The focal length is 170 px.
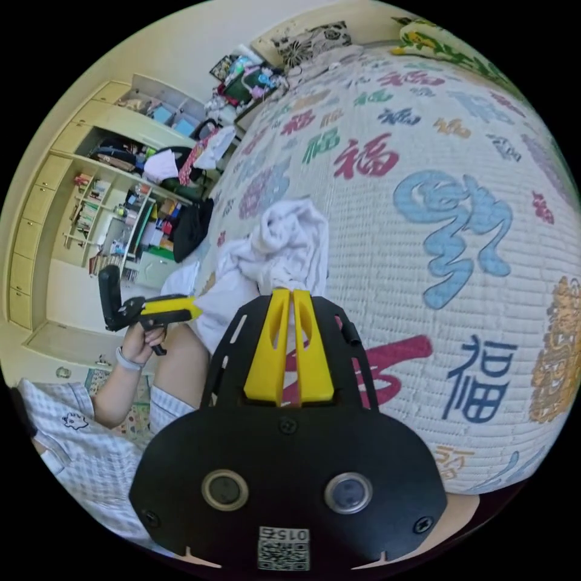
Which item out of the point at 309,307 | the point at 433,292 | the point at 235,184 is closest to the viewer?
the point at 309,307

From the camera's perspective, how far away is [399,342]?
14.2 centimetres

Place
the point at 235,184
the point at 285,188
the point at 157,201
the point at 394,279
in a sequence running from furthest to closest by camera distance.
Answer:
the point at 157,201 > the point at 235,184 > the point at 285,188 > the point at 394,279

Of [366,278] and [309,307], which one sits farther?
[366,278]

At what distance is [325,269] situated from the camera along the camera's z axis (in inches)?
8.21

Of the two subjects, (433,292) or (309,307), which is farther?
(433,292)

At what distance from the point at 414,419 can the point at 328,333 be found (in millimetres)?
145

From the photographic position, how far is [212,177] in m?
1.701

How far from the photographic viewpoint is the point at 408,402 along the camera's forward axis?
0.399ft

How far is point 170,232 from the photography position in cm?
185.1

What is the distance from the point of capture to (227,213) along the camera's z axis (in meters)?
0.459

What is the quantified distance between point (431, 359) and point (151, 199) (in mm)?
2446

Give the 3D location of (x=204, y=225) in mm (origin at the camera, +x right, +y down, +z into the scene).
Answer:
(-317, -257, 546)

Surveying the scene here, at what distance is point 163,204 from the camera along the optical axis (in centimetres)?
149.6

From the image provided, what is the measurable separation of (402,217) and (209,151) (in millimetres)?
1348

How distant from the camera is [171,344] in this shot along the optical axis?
0.412 meters

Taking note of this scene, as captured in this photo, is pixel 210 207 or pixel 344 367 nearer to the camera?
pixel 344 367

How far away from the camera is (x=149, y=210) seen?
141.3 centimetres

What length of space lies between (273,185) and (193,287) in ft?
1.292

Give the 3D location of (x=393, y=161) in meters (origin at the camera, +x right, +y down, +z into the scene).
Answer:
(0.141, -0.185, 0.168)

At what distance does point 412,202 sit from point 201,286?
20.44 inches

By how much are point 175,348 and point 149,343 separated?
163mm

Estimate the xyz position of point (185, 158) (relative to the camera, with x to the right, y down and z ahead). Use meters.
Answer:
(-0.961, -1.240, 1.060)
